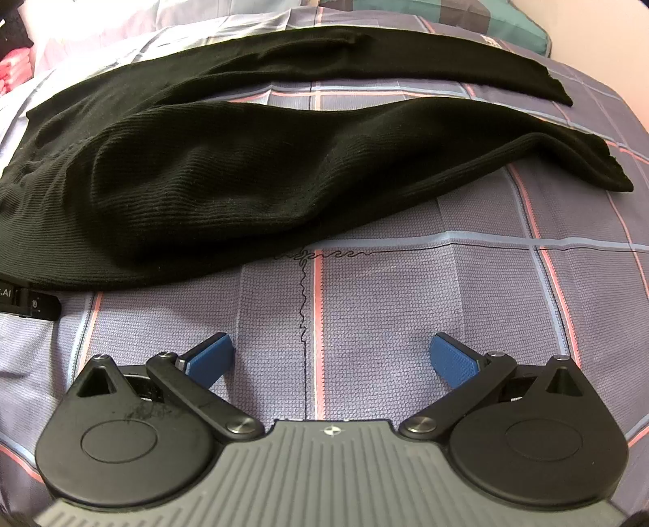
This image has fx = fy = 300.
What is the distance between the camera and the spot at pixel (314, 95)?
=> 9.1 inches.
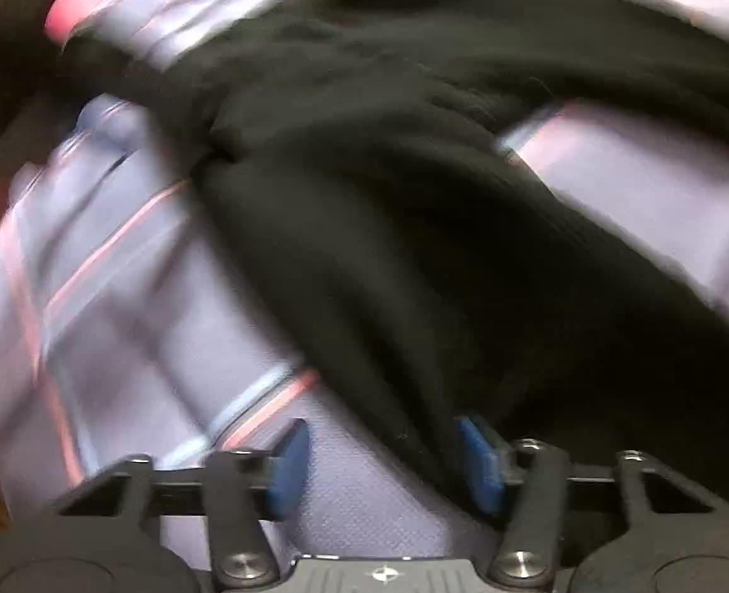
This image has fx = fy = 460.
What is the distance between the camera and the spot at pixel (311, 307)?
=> 7.3 inches.
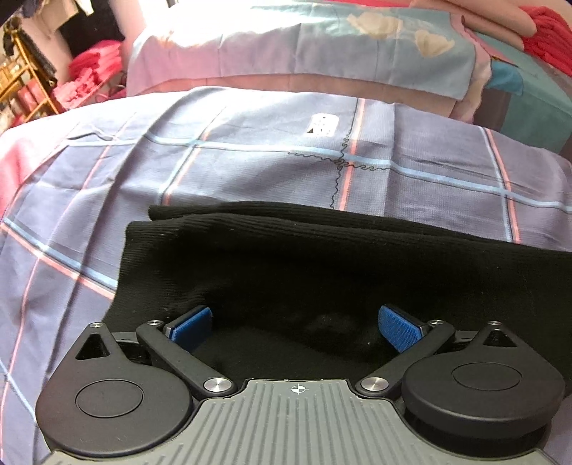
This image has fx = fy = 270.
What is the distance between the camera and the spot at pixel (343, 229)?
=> 6.3 inches.
